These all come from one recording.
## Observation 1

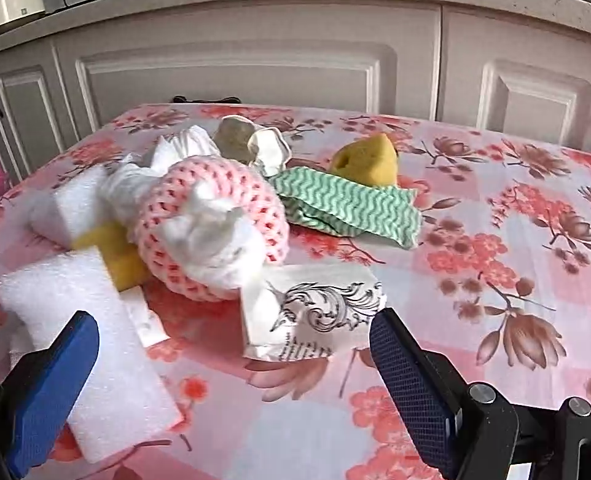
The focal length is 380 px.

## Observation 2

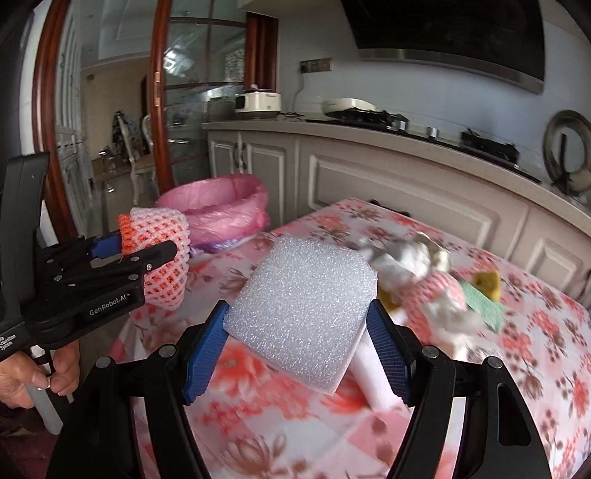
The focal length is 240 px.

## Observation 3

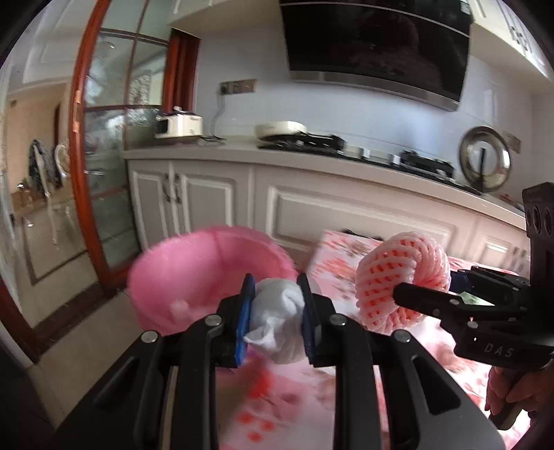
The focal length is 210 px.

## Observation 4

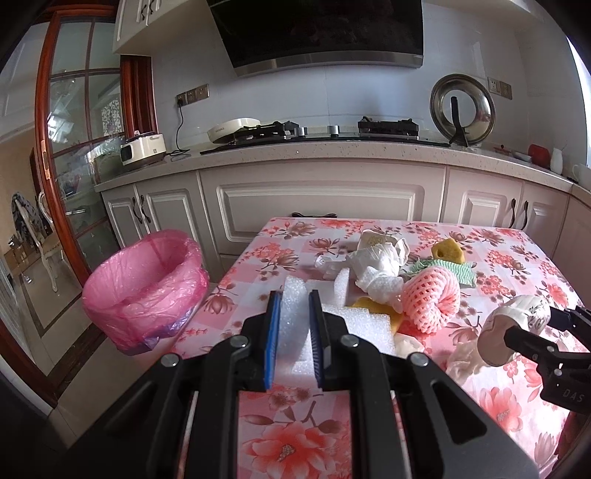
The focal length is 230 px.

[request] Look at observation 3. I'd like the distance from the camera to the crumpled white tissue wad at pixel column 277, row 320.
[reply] ~9.1 cm
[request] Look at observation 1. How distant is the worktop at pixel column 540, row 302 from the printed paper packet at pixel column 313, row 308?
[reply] ~17.3 cm
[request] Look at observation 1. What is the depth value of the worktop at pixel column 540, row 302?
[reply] ~22.3 cm
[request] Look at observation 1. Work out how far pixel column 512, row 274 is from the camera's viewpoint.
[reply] ~24.6 cm
